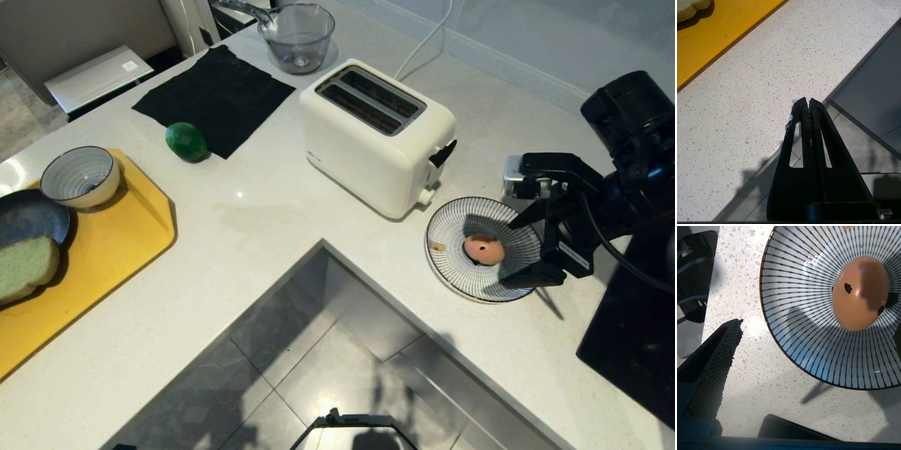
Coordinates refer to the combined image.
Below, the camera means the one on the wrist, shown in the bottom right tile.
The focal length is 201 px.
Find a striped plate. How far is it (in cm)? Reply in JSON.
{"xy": [791, 357], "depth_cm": 19.2}
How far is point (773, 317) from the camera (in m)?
0.184
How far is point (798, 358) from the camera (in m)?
0.194
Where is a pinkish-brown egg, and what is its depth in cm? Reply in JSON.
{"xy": [860, 293], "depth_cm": 14.2}
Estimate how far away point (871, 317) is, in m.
0.150
